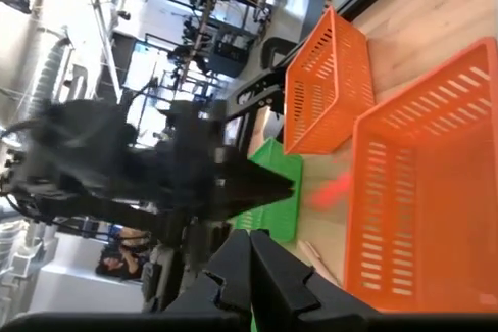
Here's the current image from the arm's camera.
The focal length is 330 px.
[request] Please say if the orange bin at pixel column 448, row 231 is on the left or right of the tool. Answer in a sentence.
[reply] It's right for the orange bin at pixel column 448, row 231.
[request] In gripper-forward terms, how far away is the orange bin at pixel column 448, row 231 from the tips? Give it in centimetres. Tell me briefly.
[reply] 10.8 cm more.
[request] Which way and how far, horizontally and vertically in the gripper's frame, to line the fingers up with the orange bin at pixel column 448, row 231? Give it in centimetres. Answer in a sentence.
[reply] It's 14.8 cm to the right and 5.4 cm down in the gripper's frame.
